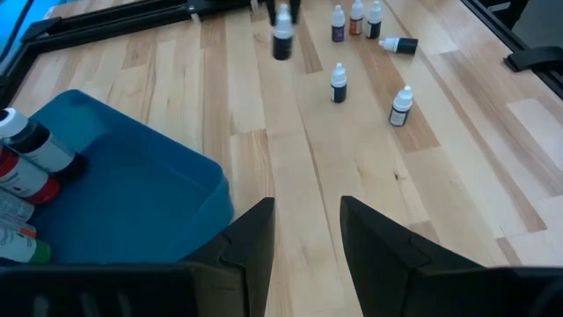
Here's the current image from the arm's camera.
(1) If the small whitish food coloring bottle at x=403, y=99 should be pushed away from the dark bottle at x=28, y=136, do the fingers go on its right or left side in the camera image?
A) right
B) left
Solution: B
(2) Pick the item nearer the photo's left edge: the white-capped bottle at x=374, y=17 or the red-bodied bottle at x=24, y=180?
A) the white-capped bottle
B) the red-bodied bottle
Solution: B
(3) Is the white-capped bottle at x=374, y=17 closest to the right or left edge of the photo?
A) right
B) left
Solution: A
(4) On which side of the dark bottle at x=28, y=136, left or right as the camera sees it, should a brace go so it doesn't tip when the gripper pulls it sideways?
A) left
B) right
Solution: B
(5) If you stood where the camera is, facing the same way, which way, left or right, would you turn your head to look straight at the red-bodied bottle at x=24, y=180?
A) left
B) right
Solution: A
